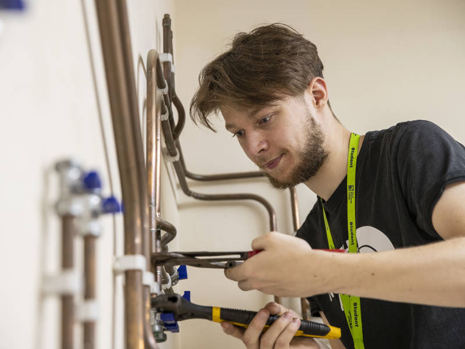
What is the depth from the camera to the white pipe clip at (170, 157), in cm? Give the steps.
Edges: (162, 155), (179, 155)
Actual size across the view ≈ 4.8 cm
Size in pixels = 179 - 162 = 17 px
Focal length ≈ 460 px
Depth = focal length * actual size / size in pixels = 460 * 4.8 / 17 = 129.9 cm
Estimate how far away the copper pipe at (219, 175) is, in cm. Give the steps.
Edges: (177, 147), (263, 177)
Actual size across the view ≈ 30.6 cm
Size in pixels = sqrt((263 - 177)^2 + (177 - 147)^2) = 91 px
Depth = focal length * actual size / size in pixels = 460 * 30.6 / 91 = 154.7 cm
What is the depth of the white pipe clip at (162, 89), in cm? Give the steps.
Edges: (164, 79), (164, 94)
Actual size across the view ≈ 3.7 cm
Size in pixels = 94 - 79 = 15 px
Depth = focal length * actual size / size in pixels = 460 * 3.7 / 15 = 113.5 cm
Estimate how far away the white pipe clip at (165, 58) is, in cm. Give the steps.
Edges: (158, 58), (172, 58)
Actual size across the view ≈ 3.6 cm
Size in pixels = 172 - 158 = 14 px
Depth = focal length * actual size / size in pixels = 460 * 3.6 / 14 = 118.3 cm
